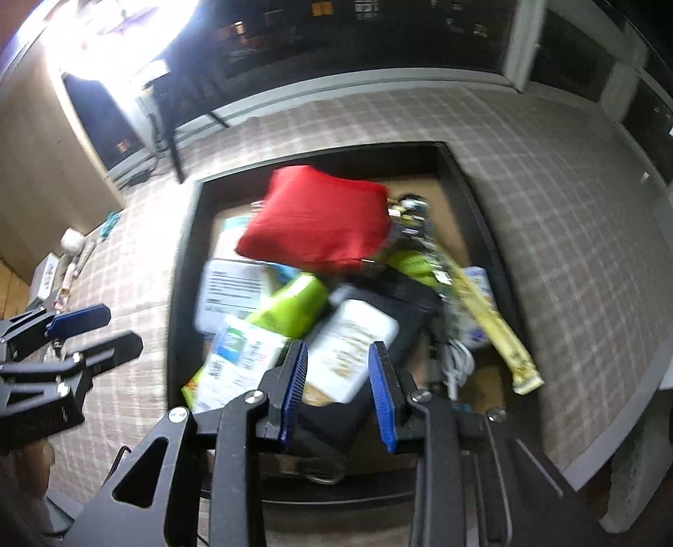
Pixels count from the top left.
- From where this photo was taken, how far away is the dark tray at x=179, y=269?
- 22.6 centimeters
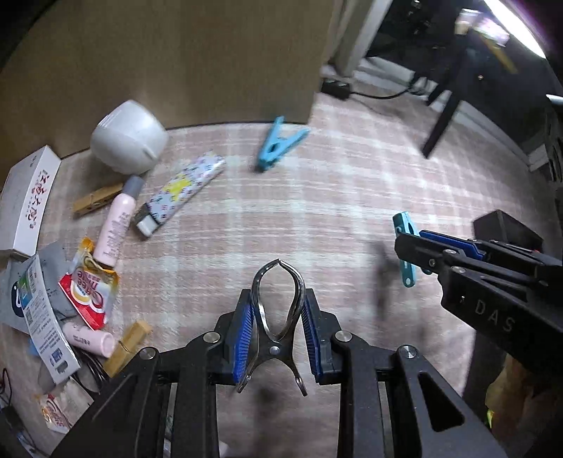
- From where this photo was taken, how far away is the pink bottle at x=116, y=225?
- 12.0 centimeters
